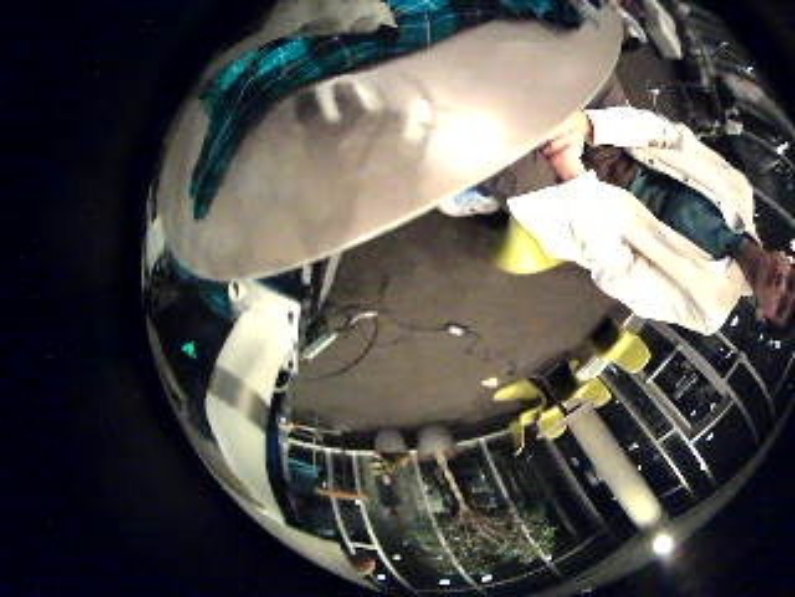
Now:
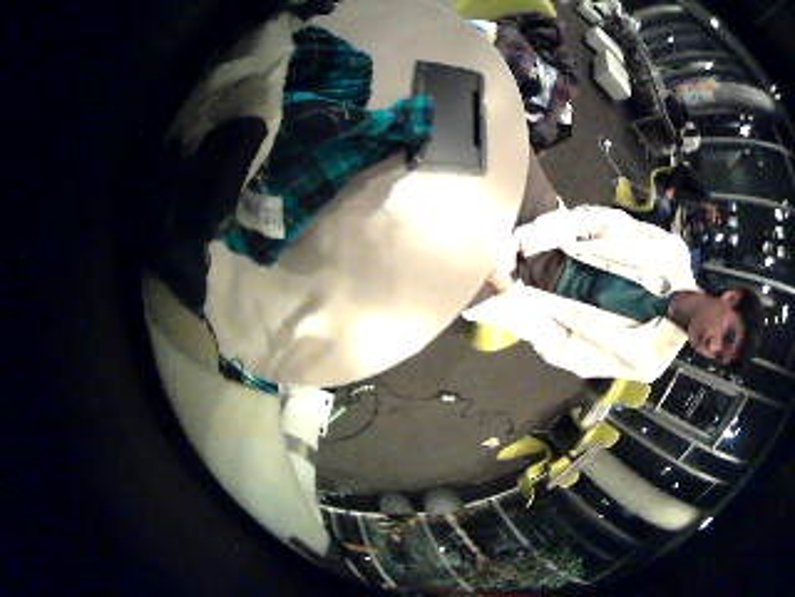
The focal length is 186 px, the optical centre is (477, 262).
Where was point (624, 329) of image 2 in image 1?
[700, 260]
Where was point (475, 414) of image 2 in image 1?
[479, 350]
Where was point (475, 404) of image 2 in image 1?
[481, 340]
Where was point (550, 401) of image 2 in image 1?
[552, 348]
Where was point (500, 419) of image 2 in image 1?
[502, 359]
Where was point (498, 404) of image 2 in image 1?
[504, 342]
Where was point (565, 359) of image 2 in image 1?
[626, 288]
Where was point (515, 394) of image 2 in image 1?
[522, 334]
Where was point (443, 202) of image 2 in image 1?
out of view
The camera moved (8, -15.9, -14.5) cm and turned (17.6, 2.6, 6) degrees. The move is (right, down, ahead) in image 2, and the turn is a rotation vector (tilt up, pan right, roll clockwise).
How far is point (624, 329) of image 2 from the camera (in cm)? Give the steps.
Same point in image 1: (700, 260)
Lens distortion: too large to triangulate
Depth ≈ 39.9 cm
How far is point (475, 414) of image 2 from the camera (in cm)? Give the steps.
Same point in image 1: (479, 350)
Lens distortion: too large to triangulate
Depth ≈ 136.2 cm
